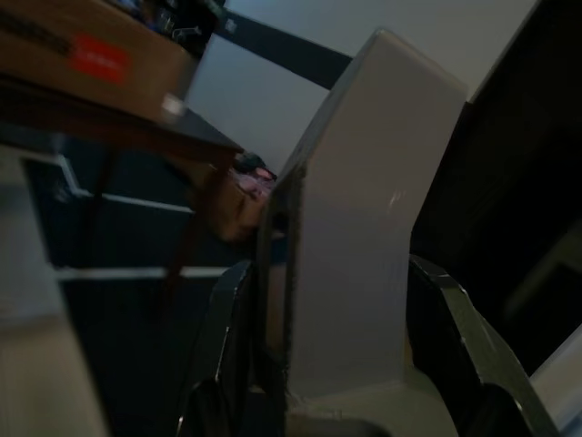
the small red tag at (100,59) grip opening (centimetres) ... 7
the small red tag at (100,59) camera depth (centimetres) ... 72
